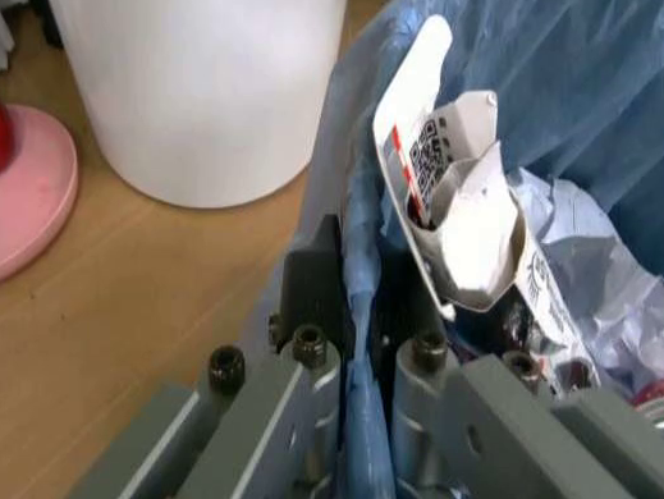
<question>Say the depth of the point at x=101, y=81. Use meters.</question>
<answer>0.421 m</answer>
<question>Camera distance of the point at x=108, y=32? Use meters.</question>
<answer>0.376 m</answer>
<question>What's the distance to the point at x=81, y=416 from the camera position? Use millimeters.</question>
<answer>389 mm</answer>
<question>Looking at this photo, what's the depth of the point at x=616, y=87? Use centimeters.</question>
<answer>20.3 cm</answer>
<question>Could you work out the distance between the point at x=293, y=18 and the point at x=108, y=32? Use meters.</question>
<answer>0.177 m</answer>
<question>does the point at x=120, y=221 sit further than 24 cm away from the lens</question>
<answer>Yes</answer>
